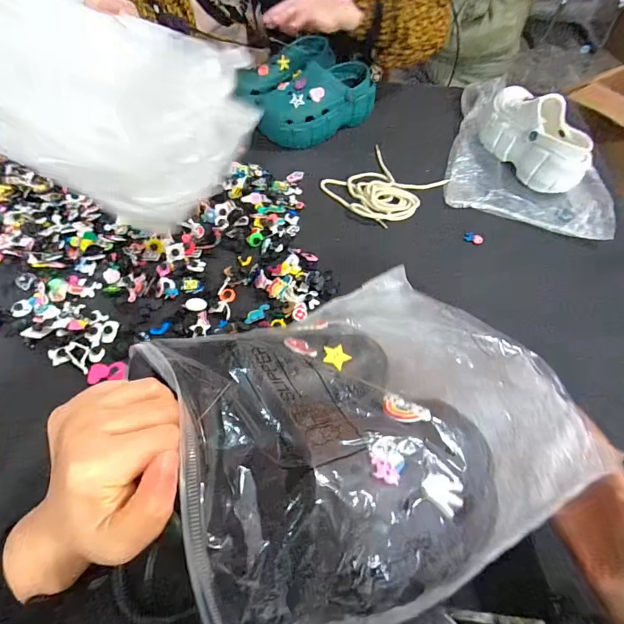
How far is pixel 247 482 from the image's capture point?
0.199m

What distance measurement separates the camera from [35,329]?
1.606ft

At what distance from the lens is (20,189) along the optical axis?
603 mm

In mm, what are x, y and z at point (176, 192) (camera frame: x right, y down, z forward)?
(-228, -201, 606)

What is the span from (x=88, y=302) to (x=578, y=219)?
794mm

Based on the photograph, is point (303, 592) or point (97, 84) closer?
point (303, 592)

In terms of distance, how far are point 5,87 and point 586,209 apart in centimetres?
90.2

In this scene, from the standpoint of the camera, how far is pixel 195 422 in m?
0.217

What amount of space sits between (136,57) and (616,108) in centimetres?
148.9

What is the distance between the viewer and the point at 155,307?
521 mm

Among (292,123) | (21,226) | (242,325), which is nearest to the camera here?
(242,325)

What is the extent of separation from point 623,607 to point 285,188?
65.3cm

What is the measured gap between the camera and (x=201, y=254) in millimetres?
567

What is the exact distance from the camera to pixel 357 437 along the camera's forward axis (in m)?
0.233

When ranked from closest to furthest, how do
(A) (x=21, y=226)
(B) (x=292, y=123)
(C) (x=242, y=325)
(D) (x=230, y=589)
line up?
(D) (x=230, y=589) → (C) (x=242, y=325) → (A) (x=21, y=226) → (B) (x=292, y=123)

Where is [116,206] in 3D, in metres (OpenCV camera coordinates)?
(-0.322, -0.174, 0.591)

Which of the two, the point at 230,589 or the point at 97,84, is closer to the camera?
the point at 230,589

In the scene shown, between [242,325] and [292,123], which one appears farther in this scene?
[292,123]

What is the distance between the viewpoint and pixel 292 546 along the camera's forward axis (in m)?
0.191

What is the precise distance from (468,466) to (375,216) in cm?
46.0

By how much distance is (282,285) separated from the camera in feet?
1.735

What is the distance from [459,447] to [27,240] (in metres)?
0.661

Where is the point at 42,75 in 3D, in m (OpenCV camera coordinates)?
(-0.368, -0.323, 0.492)
